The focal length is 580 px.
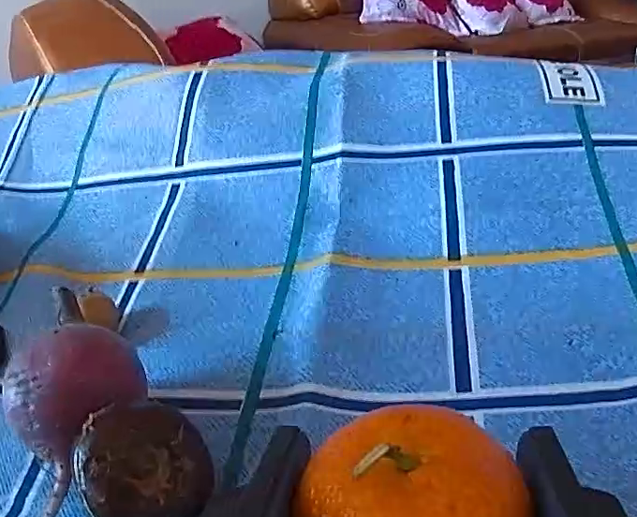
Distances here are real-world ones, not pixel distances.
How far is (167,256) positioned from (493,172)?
0.557ft

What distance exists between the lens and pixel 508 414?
180mm

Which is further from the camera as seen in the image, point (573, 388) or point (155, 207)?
point (155, 207)

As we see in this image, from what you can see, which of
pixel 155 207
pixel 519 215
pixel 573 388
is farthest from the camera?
pixel 155 207

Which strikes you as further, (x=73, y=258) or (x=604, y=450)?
(x=73, y=258)

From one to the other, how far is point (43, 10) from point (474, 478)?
156.4cm

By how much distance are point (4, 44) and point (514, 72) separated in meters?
2.425

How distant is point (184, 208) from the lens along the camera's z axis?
1.013ft

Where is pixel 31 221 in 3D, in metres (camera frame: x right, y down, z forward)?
(-0.179, -0.025, 0.325)

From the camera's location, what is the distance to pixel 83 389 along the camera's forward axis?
0.161 metres

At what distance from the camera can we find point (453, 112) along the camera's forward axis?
310mm

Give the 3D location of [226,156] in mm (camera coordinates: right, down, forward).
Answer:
(-53, -58, 322)

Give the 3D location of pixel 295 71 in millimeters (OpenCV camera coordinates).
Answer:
(-17, -117, 350)

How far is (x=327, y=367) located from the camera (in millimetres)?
207

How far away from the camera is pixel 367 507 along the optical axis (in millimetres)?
83

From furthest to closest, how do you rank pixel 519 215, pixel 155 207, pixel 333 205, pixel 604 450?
pixel 155 207 > pixel 333 205 > pixel 519 215 > pixel 604 450

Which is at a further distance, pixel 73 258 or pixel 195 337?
pixel 73 258

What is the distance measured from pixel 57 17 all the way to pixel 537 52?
6.049ft

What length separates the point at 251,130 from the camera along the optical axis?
325 millimetres

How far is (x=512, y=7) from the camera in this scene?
2322 millimetres

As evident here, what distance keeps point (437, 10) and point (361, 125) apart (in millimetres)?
2136

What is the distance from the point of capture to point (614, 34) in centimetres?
239.8

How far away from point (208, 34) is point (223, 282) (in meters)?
1.841
